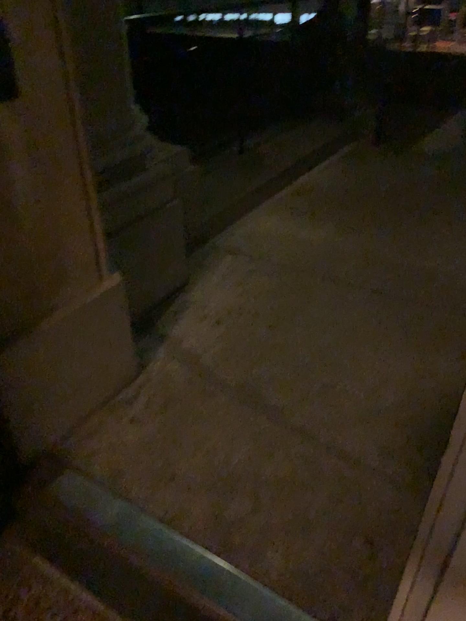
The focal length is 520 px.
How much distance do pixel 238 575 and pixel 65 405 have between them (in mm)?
820

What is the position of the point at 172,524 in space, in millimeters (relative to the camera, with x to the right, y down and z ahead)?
(-181, 667, 1563)

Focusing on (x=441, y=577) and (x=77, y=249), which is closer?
(x=441, y=577)

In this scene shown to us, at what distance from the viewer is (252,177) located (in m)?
3.77

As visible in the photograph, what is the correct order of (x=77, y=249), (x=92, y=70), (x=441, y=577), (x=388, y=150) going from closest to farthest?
(x=441, y=577) < (x=77, y=249) < (x=92, y=70) < (x=388, y=150)

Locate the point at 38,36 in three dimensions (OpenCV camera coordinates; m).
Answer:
(-0.51, -0.70, 1.36)

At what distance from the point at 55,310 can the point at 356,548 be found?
45.9 inches

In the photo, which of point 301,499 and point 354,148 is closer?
point 301,499

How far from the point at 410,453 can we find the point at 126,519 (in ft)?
3.17

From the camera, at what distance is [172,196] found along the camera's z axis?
2.59m

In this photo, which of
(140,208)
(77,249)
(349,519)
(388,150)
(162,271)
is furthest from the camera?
(388,150)

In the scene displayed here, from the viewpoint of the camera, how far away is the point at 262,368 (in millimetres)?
2191

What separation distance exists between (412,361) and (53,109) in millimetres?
1682

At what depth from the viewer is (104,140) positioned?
2092 mm

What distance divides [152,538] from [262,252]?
1882 millimetres

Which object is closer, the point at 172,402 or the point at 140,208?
the point at 172,402

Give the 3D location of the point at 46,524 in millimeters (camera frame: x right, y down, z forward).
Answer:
(-562, 666, 1561)

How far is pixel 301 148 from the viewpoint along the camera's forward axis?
4.37 meters

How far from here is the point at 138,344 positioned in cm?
232

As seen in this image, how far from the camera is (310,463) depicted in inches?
69.2

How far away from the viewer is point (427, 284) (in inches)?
108

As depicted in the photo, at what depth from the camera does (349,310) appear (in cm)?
254

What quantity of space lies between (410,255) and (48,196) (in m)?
2.17
